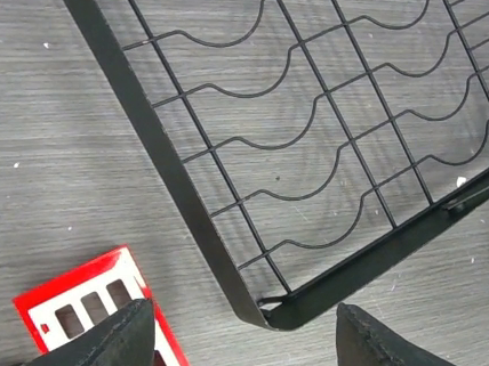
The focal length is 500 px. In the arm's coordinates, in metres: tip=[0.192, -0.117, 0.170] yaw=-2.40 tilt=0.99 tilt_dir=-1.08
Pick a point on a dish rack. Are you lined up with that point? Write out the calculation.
Dish rack: pixel (338, 124)
Where the gripper would land if lowered straight down: (153, 297)
Error right in the picture ≈ 0.126 m
Error up in the picture ≈ 0.122 m
Picture right, in the arm's axes = (cos(yaw), sin(yaw)) = (cos(-2.40), sin(-2.40)) = (-0.737, -0.675)
Picture up, in the arm's axes = (-sin(yaw), cos(yaw)) = (0.675, -0.737)
Move = error right × picture right + error up × picture up = 0.126 × (-0.737, -0.675) + 0.122 × (0.675, -0.737) = (-0.011, -0.175) m
Goal = tip + move = (0.192, -0.117) + (-0.011, -0.175) = (0.181, -0.292) m
Length of the move = √((-0.011)² + (-0.175)²) = 0.175 m
Lined up (within 0.02 m)? 0.175 ≥ 0.02, so no
